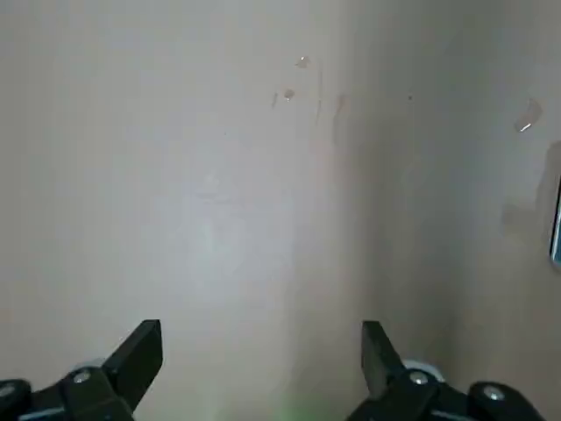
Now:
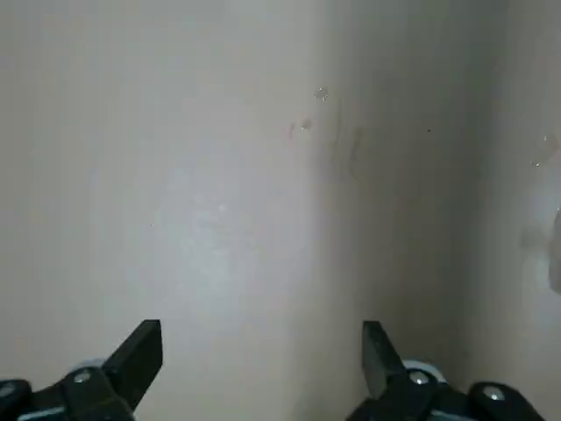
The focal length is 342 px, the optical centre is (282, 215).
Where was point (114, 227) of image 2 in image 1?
[108, 198]
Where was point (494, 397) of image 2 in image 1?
on the gripper
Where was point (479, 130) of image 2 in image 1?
[461, 95]
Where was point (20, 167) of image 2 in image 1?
[18, 141]
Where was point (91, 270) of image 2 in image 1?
[88, 240]
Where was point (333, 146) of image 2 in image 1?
[316, 114]
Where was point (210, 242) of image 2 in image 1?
[199, 211]
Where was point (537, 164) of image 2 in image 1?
[521, 129]
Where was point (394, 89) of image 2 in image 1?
[375, 56]
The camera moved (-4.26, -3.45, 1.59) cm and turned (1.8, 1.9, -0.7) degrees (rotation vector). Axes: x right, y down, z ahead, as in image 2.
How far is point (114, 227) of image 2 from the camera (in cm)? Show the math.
In image 1: (108, 198)
Lens distortion: small
Corrected for the turn = (108, 198) rotated by (-1.8, -1.9, 0.7) degrees = (94, 206)
Parallax in y = 206 − 227 = -21 px
Pixels from centre = 206 − 215 = -9 px
Depth = (focal length × move down − pixels from centre × move ahead) ÷ parallax = (342 × (-3.45) − (-9) × 1.59) ÷ (-21) = (-1179.9 − (-14.31)) ÷ (-21) = -1165.59 ÷ (-21) = 55.5 cm
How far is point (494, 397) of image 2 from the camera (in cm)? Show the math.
In image 1: it moves with the camera, so can't triangulate
Depth ≈ 8.7 cm
